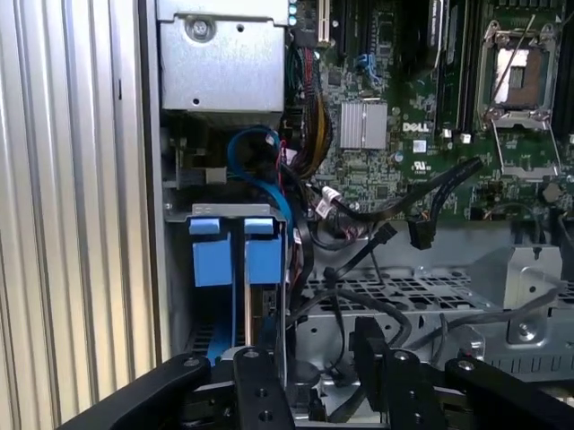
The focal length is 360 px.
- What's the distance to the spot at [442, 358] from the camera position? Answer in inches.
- About 10.9in.
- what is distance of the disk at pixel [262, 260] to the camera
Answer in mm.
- About 208mm.
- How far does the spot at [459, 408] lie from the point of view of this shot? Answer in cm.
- About 10.1cm.
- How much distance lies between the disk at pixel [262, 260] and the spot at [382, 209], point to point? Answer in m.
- About 0.182m.
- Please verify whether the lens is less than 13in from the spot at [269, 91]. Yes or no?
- Yes.
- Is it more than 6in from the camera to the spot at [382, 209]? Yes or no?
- Yes.
